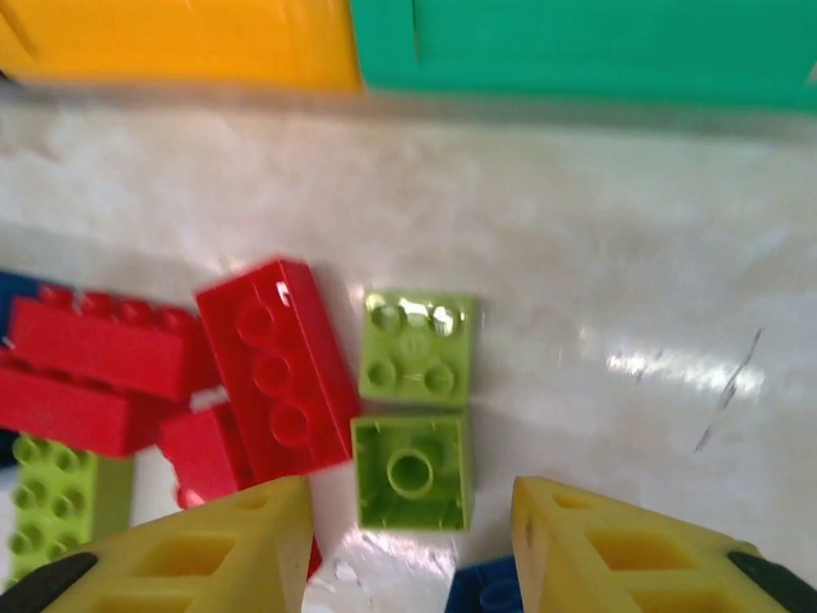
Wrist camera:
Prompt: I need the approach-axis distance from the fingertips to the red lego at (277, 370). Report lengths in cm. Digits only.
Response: 5.8

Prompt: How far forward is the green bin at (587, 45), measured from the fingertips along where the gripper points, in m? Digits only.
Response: 0.061

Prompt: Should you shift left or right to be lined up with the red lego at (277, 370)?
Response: left

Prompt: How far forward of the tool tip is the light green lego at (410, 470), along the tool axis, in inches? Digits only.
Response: 1.6

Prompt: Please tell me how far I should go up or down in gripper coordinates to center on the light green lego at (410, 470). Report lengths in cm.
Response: down: 3.2

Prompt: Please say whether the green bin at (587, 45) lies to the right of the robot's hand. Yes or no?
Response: yes

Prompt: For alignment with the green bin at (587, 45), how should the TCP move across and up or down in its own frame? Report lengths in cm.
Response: right: 4.1 / up: 7.8

